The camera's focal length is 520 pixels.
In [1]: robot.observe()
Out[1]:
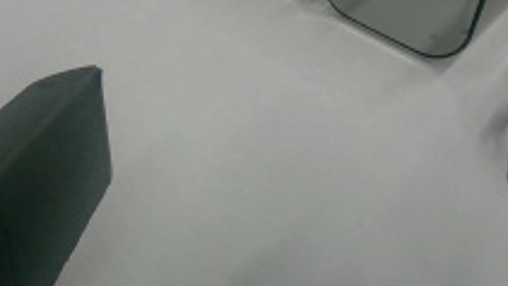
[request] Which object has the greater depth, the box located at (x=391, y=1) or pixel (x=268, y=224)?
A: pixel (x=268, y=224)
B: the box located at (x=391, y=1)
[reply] B
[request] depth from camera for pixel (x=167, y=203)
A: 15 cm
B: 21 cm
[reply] A
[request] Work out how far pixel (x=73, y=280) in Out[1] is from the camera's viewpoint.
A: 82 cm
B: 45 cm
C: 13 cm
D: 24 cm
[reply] C
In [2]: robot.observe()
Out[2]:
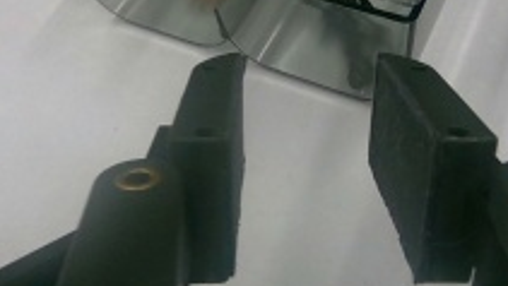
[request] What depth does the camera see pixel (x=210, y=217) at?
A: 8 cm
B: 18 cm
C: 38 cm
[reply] A
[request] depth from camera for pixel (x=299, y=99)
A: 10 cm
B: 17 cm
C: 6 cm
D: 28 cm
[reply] B
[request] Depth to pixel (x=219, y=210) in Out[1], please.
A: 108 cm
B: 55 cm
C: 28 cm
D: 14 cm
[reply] D
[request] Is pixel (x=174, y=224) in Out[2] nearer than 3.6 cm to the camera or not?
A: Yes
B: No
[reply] B
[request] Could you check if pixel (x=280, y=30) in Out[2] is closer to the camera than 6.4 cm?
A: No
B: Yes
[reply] A
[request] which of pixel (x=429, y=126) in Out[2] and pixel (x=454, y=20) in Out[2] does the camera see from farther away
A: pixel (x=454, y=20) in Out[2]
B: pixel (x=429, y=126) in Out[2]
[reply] A
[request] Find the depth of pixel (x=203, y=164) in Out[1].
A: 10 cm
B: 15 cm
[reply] B
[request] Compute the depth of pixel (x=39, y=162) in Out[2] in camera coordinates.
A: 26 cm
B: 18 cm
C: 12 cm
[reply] B
